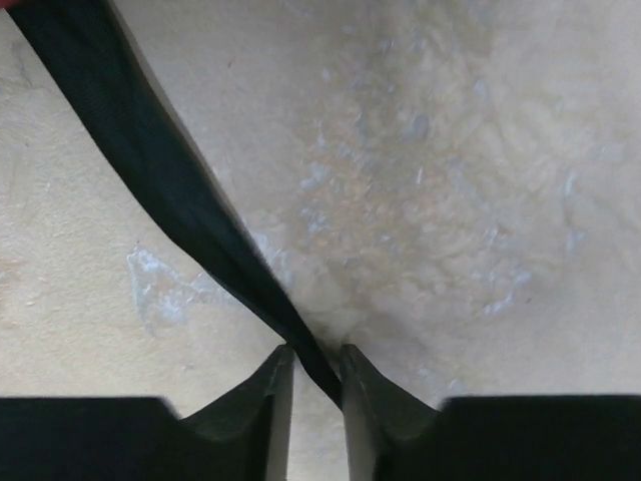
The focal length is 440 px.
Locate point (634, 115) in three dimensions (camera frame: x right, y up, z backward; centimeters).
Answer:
(8.4, 3.3, -11.5)

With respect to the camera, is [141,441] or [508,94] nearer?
[141,441]

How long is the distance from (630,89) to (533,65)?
0.087 ft

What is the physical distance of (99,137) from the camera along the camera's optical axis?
127 mm

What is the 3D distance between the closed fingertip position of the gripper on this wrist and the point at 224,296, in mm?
36

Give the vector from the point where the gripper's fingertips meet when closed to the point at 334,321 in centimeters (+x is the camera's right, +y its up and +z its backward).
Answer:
(0.6, 1.0, -0.2)

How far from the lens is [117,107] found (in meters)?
0.121

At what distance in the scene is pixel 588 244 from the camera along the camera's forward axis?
0.130 m

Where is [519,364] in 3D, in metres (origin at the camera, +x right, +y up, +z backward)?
(0.069, -0.043, -0.150)

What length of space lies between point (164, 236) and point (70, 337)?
0.196 ft

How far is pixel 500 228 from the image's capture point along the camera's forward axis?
0.428ft

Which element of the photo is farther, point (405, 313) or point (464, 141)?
point (405, 313)

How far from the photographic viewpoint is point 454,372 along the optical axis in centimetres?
15.3

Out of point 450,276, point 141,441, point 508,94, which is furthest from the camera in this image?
point 450,276

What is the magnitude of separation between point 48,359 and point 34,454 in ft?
0.528

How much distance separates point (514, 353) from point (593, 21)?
0.102m

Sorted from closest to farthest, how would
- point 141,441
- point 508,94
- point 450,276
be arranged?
point 141,441
point 508,94
point 450,276

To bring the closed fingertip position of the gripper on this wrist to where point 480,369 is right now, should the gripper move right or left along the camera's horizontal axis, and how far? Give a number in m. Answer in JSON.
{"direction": "right", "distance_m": 0.058}

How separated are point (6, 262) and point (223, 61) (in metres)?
0.104

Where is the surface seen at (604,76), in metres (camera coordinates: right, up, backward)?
(0.074, 0.043, -0.112)

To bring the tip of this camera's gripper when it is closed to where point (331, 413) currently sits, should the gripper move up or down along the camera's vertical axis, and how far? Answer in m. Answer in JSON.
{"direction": "down", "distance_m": 0.028}

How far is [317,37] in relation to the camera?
11.3cm

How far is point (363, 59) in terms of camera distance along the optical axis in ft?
0.376

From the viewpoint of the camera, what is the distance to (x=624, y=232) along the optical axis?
0.128m

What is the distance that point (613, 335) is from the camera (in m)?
0.142

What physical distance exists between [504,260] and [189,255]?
10.0 centimetres
